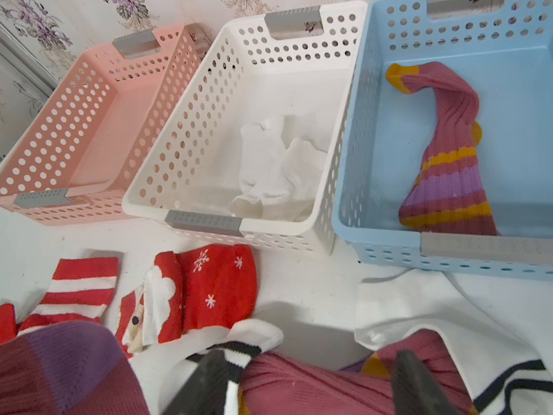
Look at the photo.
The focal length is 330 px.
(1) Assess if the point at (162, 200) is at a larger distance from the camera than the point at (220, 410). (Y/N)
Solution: Y
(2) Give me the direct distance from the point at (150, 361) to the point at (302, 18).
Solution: As the crow flies, the point at (150, 361) to the point at (302, 18) is 16.1 inches.
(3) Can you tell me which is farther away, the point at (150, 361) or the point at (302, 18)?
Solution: For the point at (150, 361) versus the point at (302, 18), the deeper object is the point at (302, 18).
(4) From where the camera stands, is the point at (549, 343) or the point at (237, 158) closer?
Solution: Of the two, the point at (549, 343) and the point at (237, 158), the one nearest the camera is the point at (549, 343).
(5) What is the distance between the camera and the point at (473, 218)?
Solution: From the viewpoint of this photo, the point at (473, 218) is 10.2 inches away.
